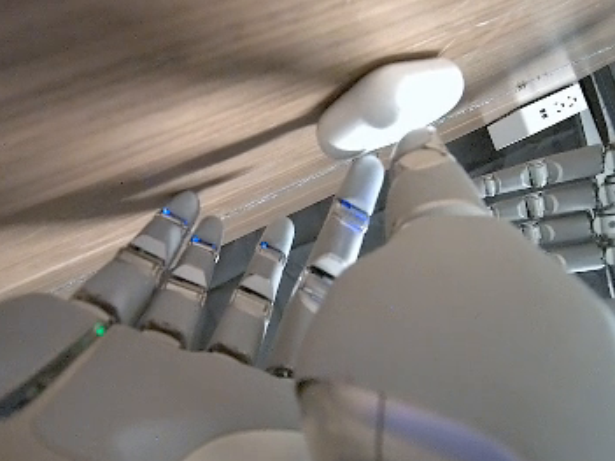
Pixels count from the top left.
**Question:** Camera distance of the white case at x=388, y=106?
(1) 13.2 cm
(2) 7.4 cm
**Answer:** 1

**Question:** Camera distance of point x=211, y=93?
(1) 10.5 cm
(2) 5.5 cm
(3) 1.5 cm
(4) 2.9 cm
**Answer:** 1

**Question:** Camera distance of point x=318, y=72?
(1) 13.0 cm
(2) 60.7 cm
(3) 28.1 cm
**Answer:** 1

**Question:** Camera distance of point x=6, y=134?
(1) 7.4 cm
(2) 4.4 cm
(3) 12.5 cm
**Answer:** 1

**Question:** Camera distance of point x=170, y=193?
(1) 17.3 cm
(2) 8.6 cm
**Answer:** 1

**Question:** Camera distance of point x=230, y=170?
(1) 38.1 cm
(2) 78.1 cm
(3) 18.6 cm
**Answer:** 3

